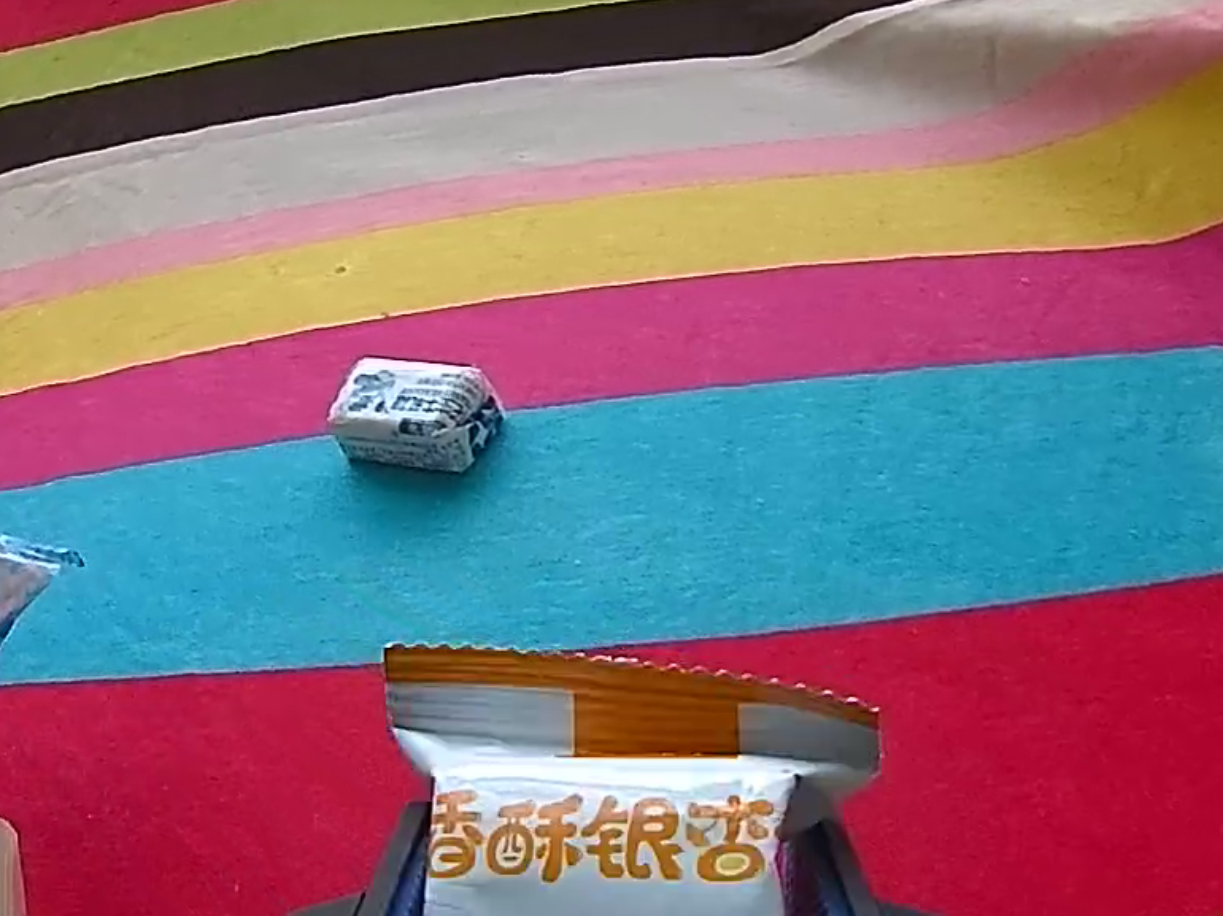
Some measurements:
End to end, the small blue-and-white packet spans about 0.04 meters.
